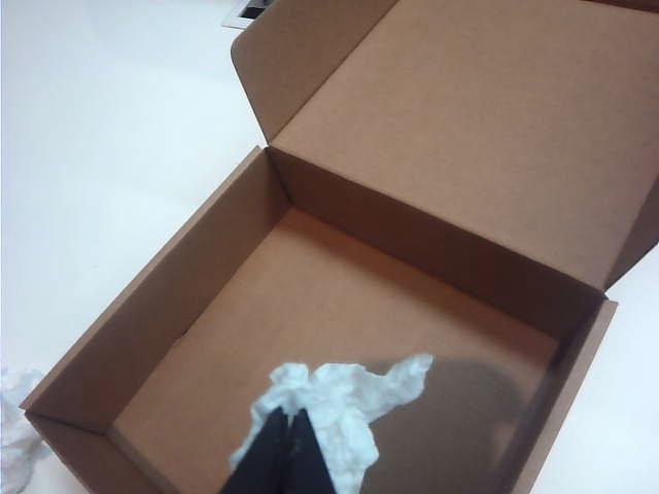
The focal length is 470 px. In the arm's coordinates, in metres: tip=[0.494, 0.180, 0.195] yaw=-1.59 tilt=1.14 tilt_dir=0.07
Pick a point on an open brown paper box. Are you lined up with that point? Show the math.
Open brown paper box: at (340, 298)
Where the gripper would land if lowered vertically: below the picture
Offset right in the picture ≈ -0.019 m
Offset up in the picture ≈ 0.107 m
Picture right, in the arm's axes = (cos(yaw), sin(yaw)) = (cos(-1.59), sin(-1.59)) = (-0.019, -1.000)
Picture up, in the arm's axes = (-sin(yaw), cos(yaw)) = (1.000, -0.019)
Move = offset right × picture right + offset up × picture up = -0.019 × (-0.019, -1.000) + 0.107 × (1.000, -0.019) = (0.107, 0.017) m
Target = tip + move = (0.494, 0.180) + (0.107, 0.017) = (0.601, 0.197) m
Length of the move = √(0.107² + 0.017²) = 0.108 m
Lined up (within 0.02 m)? 0.108 ≥ 0.02, so no
